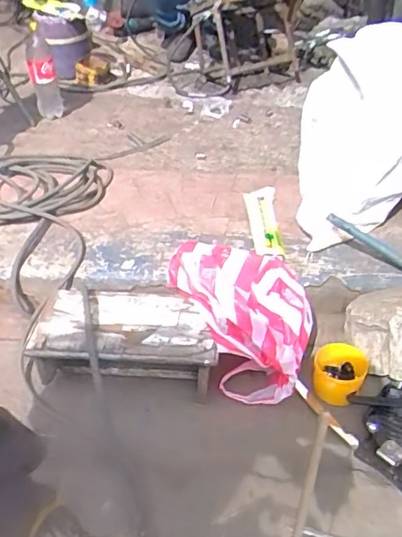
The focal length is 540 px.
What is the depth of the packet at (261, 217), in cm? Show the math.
Edges: (258, 189), (268, 254)
True span ≈ 18.0 cm
Span in the image = √((268 - 258)² + (254 - 189)²) = 66 px
Depth = focal length · true span / span in the image = 540 · 18.0 / 66 = 147.3 cm
